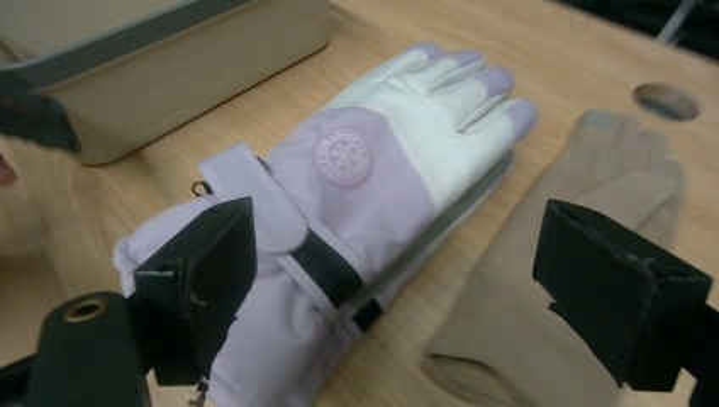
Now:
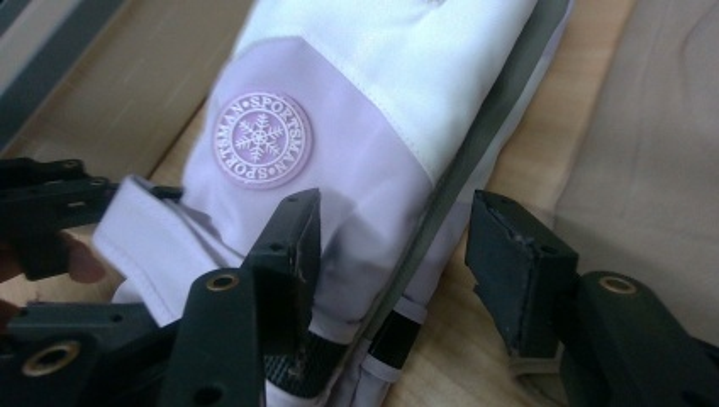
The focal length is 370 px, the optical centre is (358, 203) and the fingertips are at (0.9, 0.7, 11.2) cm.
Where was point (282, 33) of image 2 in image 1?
[375, 110]
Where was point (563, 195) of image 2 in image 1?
[478, 267]
